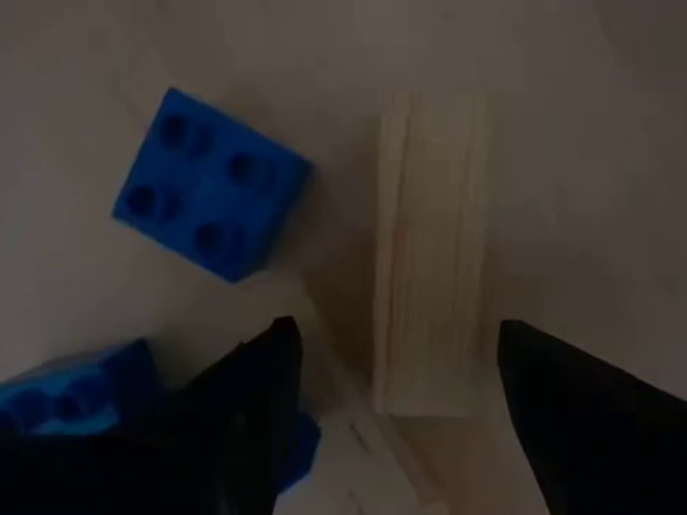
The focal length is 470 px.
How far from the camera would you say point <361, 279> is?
Point <361, 279> sits about 11.9 cm away.
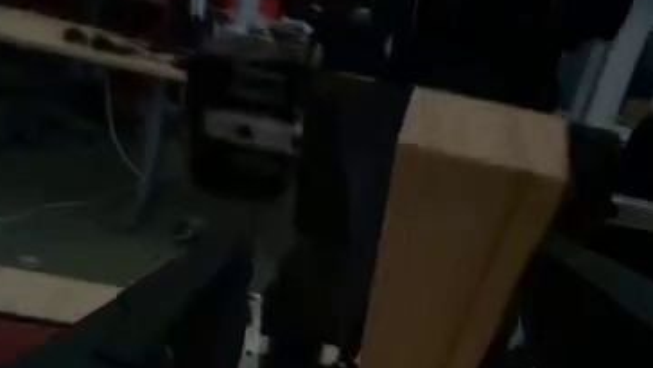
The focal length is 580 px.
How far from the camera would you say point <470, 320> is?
Point <470, 320> sits about 10.7 cm away.
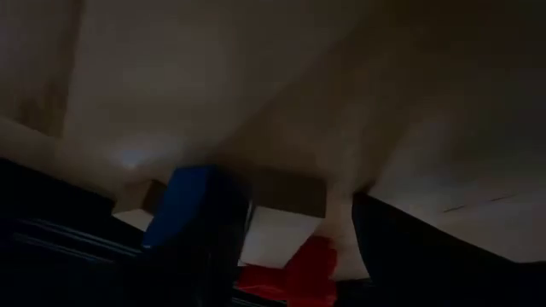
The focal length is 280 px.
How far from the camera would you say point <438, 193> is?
Point <438, 193> sits about 9.7 cm away.
